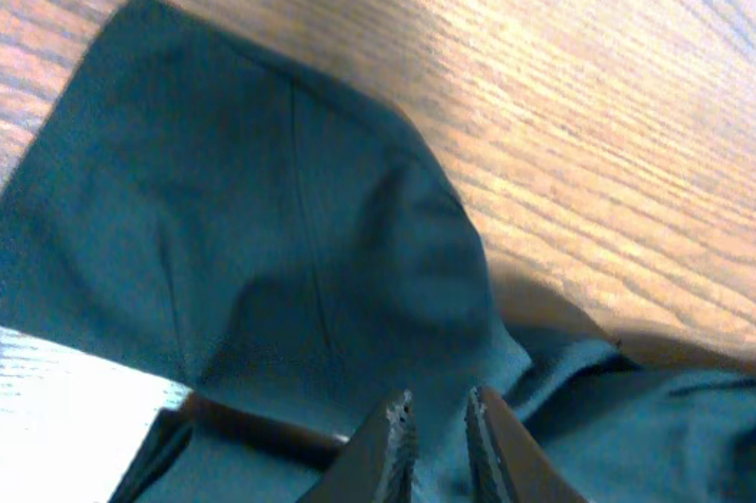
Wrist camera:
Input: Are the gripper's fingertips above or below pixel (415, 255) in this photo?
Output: below
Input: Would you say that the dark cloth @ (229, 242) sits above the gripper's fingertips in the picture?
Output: yes
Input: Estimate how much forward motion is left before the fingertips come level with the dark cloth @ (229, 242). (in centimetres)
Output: 9.0 cm
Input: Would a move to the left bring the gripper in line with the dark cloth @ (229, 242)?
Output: yes
